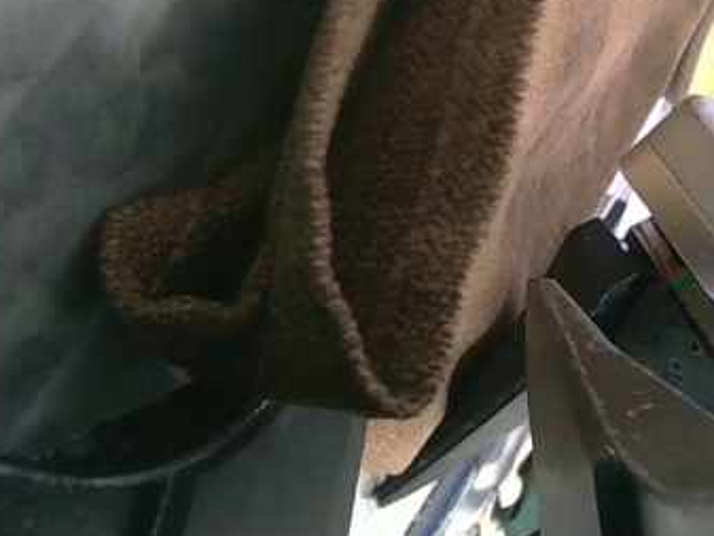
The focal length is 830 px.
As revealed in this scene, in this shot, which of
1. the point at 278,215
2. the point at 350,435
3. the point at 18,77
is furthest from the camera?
the point at 350,435

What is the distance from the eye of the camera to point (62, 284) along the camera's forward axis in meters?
0.084

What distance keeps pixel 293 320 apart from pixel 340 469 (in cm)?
4.0

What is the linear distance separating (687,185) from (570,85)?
0.226ft

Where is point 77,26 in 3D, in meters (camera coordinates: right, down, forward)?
(-0.022, -0.019, 0.068)

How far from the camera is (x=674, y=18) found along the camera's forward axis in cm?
30.8

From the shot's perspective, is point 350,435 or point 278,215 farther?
point 350,435

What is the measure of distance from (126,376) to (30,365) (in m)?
0.018

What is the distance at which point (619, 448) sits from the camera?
0.073 metres

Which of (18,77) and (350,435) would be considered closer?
(18,77)

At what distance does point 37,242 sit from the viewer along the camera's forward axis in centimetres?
7.8

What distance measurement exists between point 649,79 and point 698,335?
14.2 centimetres

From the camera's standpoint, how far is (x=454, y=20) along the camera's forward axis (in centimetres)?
8.5

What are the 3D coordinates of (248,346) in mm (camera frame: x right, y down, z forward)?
(-11, 8, 89)

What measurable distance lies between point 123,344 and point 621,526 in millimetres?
68

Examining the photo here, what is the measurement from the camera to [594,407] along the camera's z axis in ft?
0.278

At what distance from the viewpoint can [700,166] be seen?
16.5 centimetres

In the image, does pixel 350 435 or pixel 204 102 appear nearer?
pixel 204 102

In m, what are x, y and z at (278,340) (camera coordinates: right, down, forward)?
(-0.007, 0.007, 0.085)

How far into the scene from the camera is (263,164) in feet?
0.333

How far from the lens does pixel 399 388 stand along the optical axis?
8.2 centimetres

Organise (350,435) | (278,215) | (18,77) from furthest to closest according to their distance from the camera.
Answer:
(350,435)
(278,215)
(18,77)

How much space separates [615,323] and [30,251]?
0.603 feet
